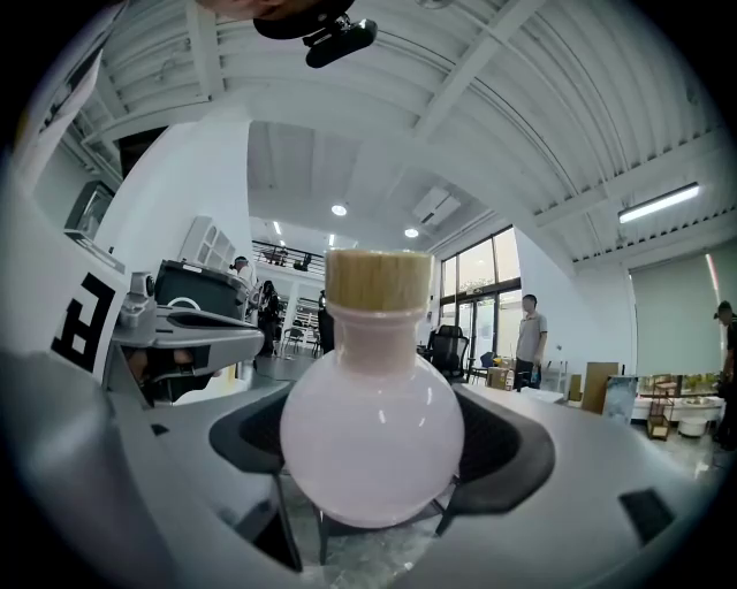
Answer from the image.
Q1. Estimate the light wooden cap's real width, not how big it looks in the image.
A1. Something like 0.021 m.

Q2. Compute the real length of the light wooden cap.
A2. Somewhere around 0.043 m.

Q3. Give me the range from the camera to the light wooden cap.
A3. Somewhere near 0.063 m.

